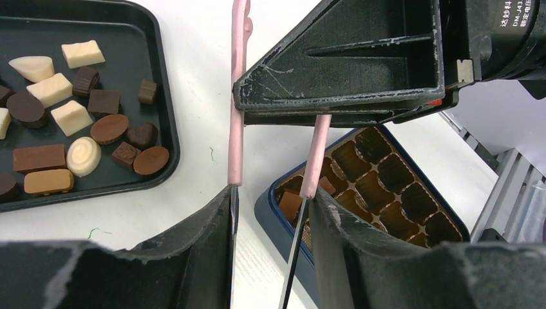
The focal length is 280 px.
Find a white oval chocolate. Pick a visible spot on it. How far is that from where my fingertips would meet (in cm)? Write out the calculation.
Where the fingertips would meet: at (273, 190), depth ≈ 14.9 cm
White oval chocolate: at (84, 150), depth ≈ 25.9 cm
Forward = object depth − fingertip depth = 25.9 − 14.9 = 11.0 cm
Right of the fingertips ≈ -17.9 cm
Down from the fingertips ≈ -2.3 cm
Straight-line distance = √(forward² + right² + down²) = √(11.0² + (-17.9)² + (-2.3)²) = 21.1 cm
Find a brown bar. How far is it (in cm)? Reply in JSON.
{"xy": [35, 159], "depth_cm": 24.2}
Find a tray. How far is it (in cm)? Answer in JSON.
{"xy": [48, 24], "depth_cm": 31.4}
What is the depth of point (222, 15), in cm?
40.9
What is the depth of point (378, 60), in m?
0.12
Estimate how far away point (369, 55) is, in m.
0.12
